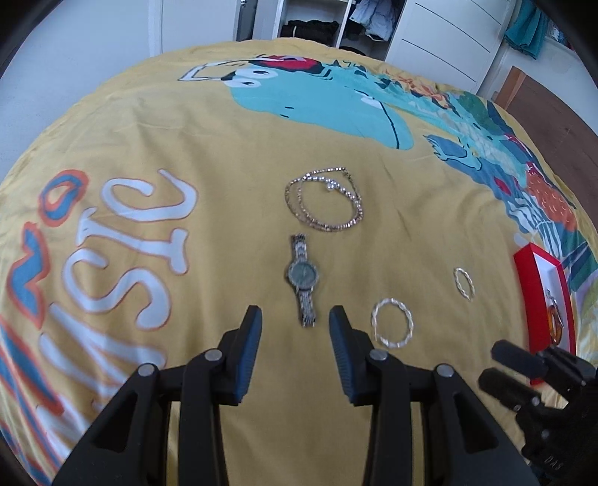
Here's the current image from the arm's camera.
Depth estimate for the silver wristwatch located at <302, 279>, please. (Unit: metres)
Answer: around 0.167 m
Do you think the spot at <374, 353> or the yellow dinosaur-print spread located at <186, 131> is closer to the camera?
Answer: the spot at <374, 353>
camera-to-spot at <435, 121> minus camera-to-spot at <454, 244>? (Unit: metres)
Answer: around 0.194 m
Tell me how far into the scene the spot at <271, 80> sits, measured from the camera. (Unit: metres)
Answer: around 0.349 m
